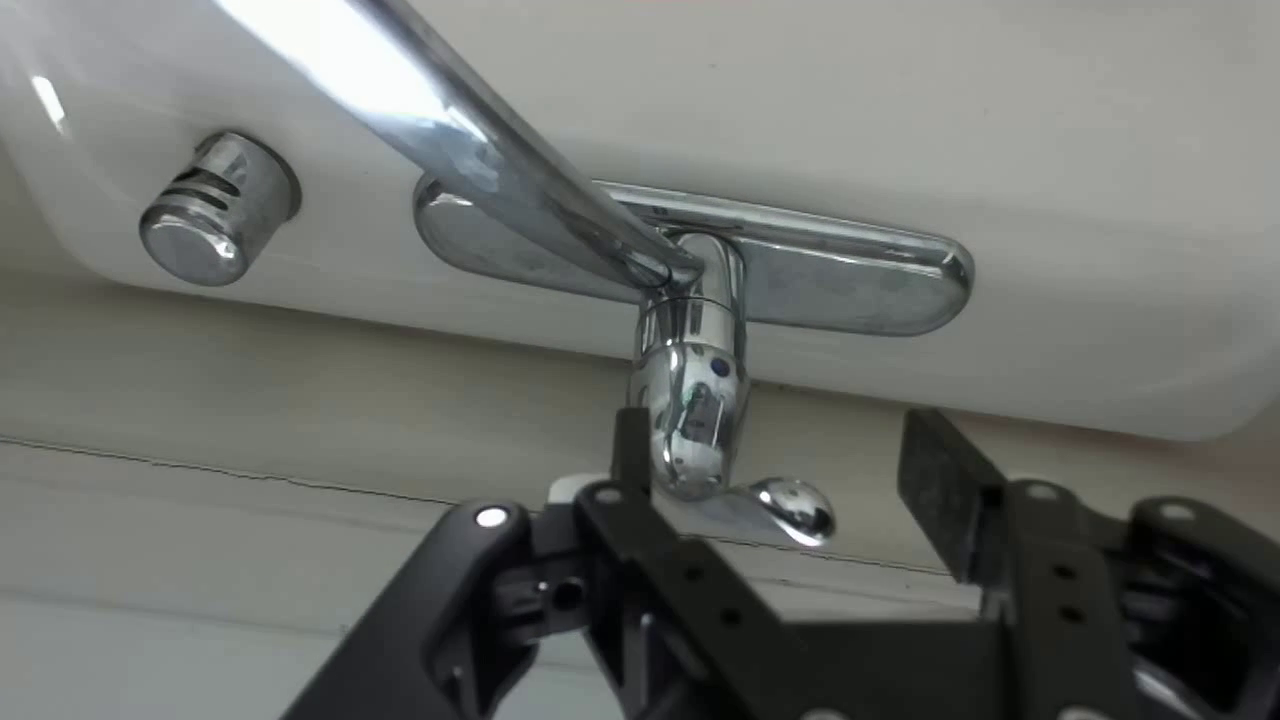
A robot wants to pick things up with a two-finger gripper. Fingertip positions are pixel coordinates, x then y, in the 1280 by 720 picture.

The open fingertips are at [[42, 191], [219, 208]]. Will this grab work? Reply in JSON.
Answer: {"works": false, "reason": "finger_hits_object"}

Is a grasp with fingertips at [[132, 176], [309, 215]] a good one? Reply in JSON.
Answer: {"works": true}

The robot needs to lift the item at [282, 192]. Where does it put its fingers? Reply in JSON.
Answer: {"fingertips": [[155, 153], [292, 256]]}

